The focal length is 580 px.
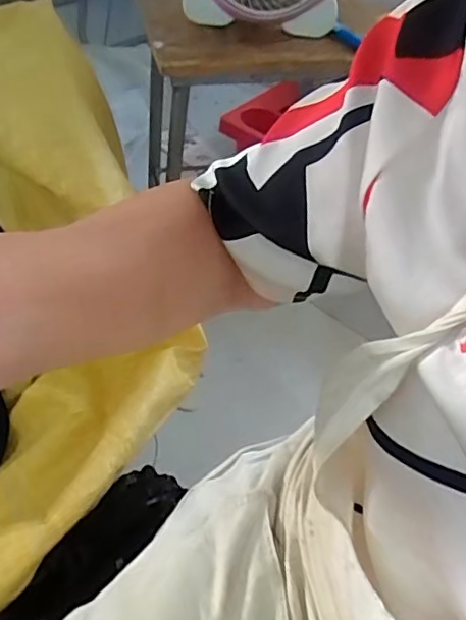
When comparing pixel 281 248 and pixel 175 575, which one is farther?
pixel 175 575

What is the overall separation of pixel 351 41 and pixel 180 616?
0.88m

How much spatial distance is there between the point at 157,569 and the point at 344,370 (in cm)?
23.7

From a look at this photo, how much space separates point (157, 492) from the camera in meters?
0.74

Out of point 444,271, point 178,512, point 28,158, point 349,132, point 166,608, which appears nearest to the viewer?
point 444,271

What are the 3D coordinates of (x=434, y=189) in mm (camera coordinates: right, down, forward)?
(81, -50, 241)

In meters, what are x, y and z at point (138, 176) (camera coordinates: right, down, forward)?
(-0.253, -0.357, 1.510)

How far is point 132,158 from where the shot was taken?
1468 mm

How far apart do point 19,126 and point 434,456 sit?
0.72 meters

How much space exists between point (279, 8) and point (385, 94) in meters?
0.76

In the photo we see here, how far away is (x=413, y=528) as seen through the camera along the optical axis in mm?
283

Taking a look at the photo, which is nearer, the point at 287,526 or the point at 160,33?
the point at 287,526

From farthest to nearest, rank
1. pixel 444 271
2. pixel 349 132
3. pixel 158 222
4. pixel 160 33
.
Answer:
pixel 160 33 > pixel 158 222 > pixel 349 132 > pixel 444 271

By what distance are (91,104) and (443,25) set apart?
71.7 cm

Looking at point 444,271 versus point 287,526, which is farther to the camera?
point 287,526

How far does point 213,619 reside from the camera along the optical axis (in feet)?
1.33

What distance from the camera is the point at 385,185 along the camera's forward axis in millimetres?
247

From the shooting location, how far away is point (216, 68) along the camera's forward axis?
2.740ft

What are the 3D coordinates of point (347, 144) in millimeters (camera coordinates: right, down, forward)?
(53, -78, 272)

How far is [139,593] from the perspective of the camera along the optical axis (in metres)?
0.42

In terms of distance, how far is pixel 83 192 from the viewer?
796 millimetres

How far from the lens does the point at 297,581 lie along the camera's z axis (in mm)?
422

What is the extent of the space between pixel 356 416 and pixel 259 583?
20.1cm
